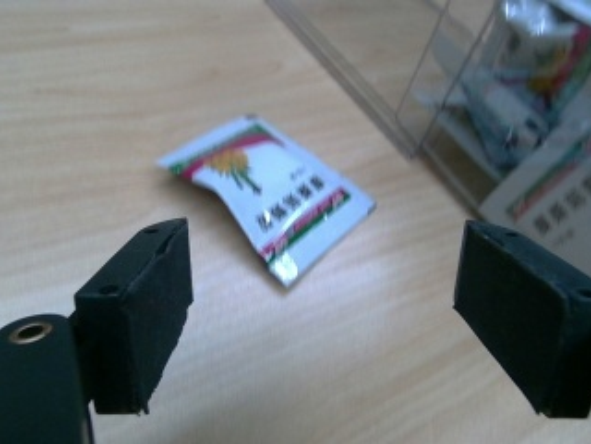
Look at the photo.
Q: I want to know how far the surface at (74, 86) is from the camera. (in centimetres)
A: 20.8 cm
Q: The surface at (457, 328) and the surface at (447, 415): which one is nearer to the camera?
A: The surface at (447, 415)
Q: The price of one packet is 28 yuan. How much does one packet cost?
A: 28 yuan
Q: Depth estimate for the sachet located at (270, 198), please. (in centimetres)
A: 17.3 cm
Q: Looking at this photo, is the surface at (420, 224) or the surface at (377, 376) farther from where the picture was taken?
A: The surface at (420, 224)
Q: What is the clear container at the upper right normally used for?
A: Holding and storing items
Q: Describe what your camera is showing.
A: A small white packet with green and red printing lies on a light wooden surface between two black gripper fingers, with a clear container holding more items at the upper right.
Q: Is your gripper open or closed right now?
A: Open
